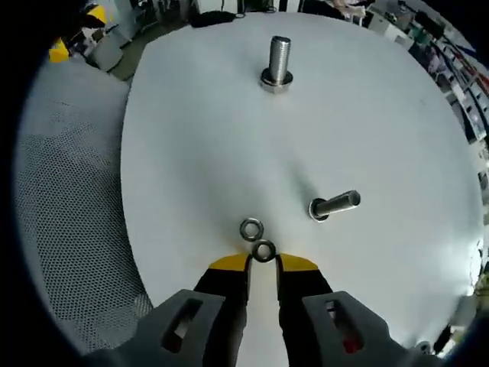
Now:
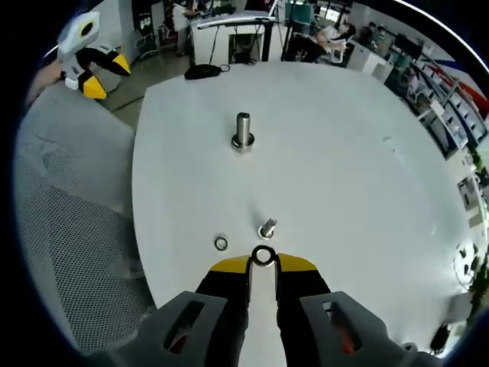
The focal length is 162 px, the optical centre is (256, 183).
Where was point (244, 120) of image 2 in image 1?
[283, 44]
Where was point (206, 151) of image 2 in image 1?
[223, 93]
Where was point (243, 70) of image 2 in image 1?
[261, 17]
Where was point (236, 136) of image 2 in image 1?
[268, 71]
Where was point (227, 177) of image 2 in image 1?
[256, 126]
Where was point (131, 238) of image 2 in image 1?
[122, 222]
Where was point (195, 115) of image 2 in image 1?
[207, 56]
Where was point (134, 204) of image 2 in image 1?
[122, 174]
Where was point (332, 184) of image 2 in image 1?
[388, 148]
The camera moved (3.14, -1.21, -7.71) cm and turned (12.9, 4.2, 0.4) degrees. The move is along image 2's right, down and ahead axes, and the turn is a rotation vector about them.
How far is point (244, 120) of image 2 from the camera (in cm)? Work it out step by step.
Match in image 1: (283, 44)
Lens distortion: too large to triangulate
Depth ≈ 21.0 cm
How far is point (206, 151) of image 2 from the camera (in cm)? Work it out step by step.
Match in image 1: (223, 93)
Lens distortion: too large to triangulate
Depth ≈ 26.0 cm
